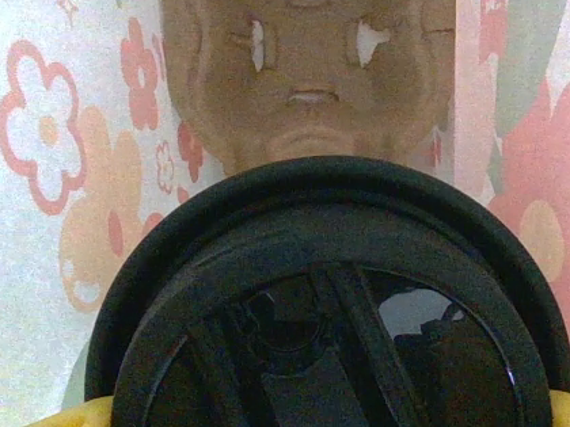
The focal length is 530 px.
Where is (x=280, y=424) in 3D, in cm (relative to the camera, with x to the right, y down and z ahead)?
(-0.1, 3.3, 8.3)

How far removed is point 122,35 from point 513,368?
0.439ft

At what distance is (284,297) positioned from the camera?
80 mm

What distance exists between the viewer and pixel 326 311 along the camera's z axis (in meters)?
0.080

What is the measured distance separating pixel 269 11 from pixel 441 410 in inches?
7.90

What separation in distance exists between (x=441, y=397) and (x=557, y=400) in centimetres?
2.0

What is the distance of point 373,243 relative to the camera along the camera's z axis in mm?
78

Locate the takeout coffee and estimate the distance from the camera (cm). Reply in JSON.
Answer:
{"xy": [330, 362], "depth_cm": 8.1}

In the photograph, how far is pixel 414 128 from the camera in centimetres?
20.4

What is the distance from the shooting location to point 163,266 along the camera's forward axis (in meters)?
0.095

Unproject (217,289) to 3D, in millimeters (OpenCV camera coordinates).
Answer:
(-10, 11, 79)

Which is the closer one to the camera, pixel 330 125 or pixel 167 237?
pixel 167 237

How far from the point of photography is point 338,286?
0.079 m

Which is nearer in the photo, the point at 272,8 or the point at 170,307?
the point at 170,307

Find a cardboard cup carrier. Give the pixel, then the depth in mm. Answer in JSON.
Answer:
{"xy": [310, 23], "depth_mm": 238}

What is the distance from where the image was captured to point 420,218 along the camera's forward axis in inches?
3.49

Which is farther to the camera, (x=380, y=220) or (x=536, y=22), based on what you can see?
(x=536, y=22)

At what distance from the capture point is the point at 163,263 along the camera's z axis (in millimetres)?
95
